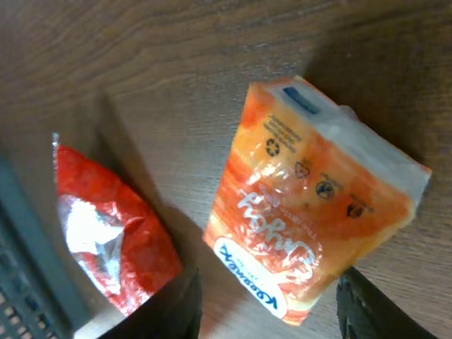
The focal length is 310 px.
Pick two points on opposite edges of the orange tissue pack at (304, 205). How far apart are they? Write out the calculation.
True span ≈ 4.6 cm
Edges: (231, 150), (366, 253)
Span in the image = √((366 − 231)² + (253 − 150)²) = 170 px
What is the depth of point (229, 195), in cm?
9.3
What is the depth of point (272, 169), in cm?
8.1
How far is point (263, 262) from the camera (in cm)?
8.9
